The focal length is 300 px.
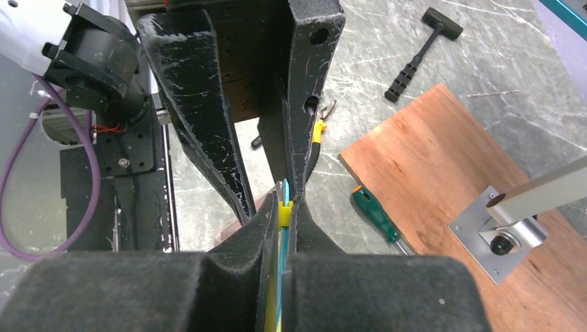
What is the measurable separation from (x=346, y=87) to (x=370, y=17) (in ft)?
0.51

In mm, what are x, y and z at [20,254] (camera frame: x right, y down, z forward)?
(-324, 104, 346)

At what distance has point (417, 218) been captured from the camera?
0.41m

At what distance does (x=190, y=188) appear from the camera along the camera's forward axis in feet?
1.31

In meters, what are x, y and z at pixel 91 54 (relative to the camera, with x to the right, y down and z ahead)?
(-0.200, -0.106, 0.287)

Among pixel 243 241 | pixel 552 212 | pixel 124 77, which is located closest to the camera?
pixel 243 241

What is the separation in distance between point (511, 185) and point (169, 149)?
1.646 ft

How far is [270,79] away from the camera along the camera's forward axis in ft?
0.47

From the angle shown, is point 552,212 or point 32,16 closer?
point 32,16

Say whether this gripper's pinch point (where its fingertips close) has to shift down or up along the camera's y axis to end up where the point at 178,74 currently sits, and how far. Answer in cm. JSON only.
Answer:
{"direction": "up", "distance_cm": 4.9}

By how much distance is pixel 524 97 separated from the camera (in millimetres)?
519

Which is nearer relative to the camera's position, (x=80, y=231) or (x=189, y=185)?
(x=80, y=231)

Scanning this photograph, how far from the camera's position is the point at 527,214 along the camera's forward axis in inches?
13.50

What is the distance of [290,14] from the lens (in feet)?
0.34

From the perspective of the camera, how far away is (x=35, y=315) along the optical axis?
29 millimetres

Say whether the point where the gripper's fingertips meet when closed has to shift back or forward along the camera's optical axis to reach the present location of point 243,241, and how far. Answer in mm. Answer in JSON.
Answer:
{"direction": "back", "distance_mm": 62}

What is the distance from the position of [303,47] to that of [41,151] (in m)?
0.43

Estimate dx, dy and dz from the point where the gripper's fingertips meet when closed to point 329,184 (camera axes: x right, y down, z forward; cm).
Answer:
(4.9, 0.9, 27.7)

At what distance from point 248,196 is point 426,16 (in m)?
0.54

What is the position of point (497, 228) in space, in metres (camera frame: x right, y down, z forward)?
(0.258, 0.083, 0.387)

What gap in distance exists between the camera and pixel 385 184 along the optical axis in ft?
1.39

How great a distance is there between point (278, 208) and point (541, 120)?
0.58m

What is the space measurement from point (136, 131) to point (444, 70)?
49.5cm

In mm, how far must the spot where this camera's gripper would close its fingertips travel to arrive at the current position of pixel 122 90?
265

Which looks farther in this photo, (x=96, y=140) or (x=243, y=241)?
(x=96, y=140)

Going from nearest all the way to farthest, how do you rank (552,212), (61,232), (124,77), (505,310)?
(124,77) → (61,232) → (505,310) → (552,212)

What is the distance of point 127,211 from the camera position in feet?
1.24
